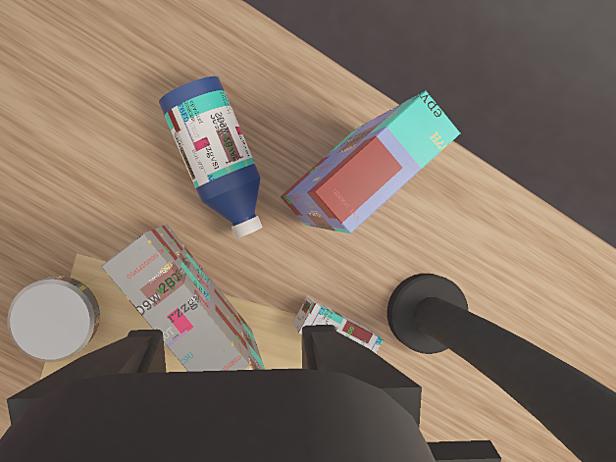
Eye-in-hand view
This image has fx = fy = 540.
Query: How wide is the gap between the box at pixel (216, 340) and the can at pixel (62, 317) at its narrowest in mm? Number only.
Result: 70
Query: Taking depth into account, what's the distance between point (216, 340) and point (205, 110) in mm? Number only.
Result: 239
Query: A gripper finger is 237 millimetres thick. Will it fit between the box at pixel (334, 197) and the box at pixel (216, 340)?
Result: no
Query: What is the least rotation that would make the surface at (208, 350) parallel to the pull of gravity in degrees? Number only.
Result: 90
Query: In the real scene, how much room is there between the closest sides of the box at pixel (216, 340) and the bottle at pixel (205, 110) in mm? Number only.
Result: 44
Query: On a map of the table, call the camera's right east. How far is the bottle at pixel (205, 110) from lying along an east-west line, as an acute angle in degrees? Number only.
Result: 67
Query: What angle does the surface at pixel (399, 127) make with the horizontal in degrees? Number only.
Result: 0
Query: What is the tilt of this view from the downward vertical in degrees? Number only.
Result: 11
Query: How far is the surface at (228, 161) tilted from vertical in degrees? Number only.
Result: 79
